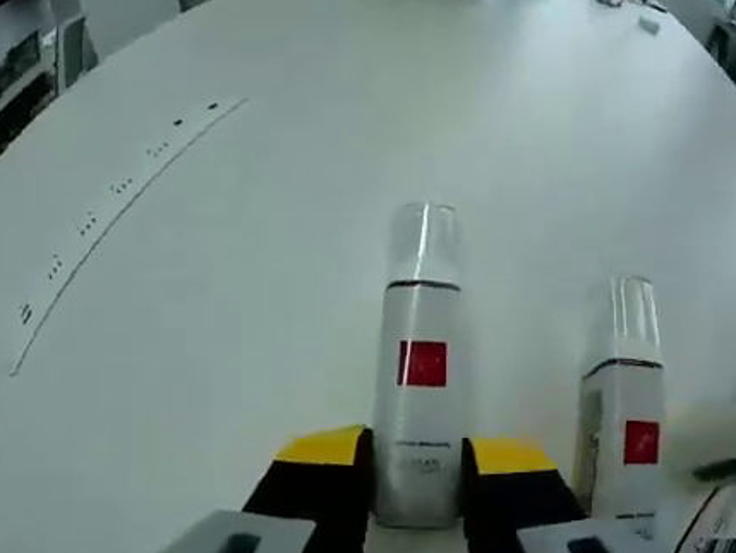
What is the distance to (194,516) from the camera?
0.375 feet

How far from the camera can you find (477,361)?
0.463 ft

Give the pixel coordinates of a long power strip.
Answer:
(88, 225)

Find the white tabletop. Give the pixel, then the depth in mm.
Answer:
(287, 170), 216 mm

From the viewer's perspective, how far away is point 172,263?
0.186 meters

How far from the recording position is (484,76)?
0.888 feet

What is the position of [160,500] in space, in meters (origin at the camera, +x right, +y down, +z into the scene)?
(-0.095, 0.096, 0.118)

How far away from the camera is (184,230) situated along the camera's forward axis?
0.198 m

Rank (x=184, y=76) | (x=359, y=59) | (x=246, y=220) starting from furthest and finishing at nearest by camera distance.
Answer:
(x=184, y=76) > (x=359, y=59) > (x=246, y=220)

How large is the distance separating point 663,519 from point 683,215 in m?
0.192

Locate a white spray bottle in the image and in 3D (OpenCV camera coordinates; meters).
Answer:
(417,376), at (0.015, 0.031, 0.109)

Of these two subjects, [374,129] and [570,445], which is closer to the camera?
[570,445]

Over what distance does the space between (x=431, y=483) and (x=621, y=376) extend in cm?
7.5

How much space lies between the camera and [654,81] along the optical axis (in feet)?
0.940

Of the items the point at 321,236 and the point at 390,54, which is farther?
the point at 390,54

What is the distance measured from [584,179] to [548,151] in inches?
1.24

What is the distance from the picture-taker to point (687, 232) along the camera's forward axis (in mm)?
165

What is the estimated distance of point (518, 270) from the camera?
0.533 feet

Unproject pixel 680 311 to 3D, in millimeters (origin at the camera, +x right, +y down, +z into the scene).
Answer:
(163, 19, 138)

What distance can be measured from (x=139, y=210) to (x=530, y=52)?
0.394 m
